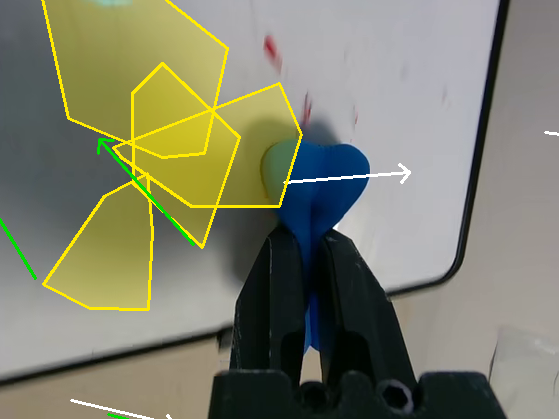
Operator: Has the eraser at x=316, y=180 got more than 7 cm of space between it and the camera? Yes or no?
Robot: yes
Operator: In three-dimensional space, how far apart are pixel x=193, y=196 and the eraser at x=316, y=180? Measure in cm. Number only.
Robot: 4.1
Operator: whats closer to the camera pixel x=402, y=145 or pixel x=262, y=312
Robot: pixel x=262, y=312
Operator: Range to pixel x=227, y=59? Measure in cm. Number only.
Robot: 10.7
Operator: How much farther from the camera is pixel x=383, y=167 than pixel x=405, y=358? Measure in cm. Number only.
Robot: 6.8
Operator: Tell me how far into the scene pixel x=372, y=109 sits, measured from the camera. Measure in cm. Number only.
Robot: 13.0
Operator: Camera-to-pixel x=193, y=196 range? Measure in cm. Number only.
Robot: 12.1
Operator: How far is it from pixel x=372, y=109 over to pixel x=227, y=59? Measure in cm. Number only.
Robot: 5.4
